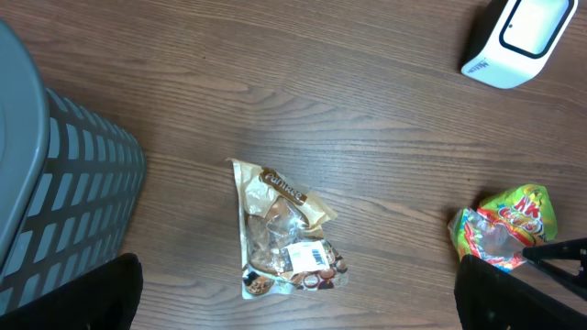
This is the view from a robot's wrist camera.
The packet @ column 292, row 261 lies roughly 311mm from the fingertips.
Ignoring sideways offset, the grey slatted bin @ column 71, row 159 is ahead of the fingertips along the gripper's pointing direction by 119mm.
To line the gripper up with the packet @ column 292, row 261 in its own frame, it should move 4mm to the left and 213mm down.
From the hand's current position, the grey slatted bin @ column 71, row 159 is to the left.
